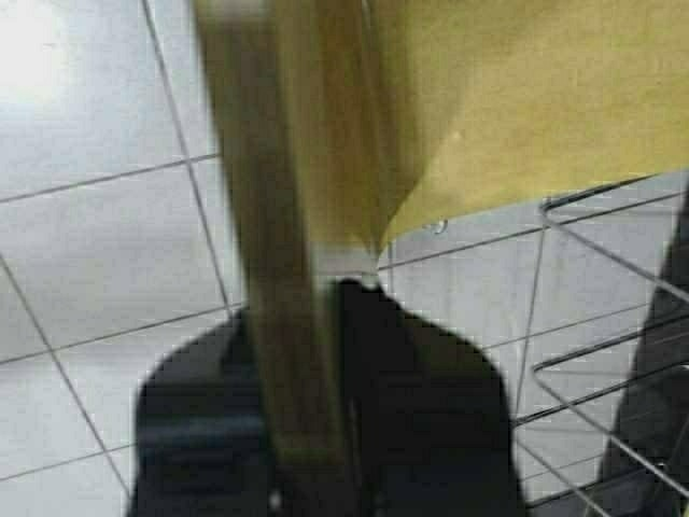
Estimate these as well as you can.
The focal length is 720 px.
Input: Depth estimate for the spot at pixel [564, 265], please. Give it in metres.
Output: 1.248m
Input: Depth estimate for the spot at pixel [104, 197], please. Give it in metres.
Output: 0.887m
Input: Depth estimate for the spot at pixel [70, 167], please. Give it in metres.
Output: 0.855m
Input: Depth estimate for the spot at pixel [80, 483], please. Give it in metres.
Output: 1.149m
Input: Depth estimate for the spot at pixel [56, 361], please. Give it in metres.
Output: 0.951m
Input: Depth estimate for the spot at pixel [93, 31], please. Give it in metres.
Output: 0.783m
